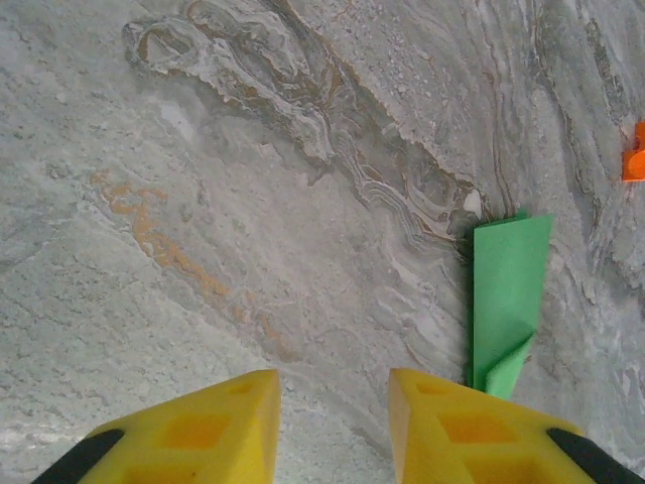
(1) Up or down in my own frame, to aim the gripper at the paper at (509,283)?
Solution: It's down in the gripper's frame.
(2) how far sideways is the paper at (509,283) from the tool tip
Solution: Should be 13.2cm right.
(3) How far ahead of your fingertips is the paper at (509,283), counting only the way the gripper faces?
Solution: Something like 18.4cm.
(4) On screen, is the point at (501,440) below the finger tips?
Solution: Yes.
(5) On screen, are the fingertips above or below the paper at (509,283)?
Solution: The fingertips appear below the paper at (509,283) in the shot.
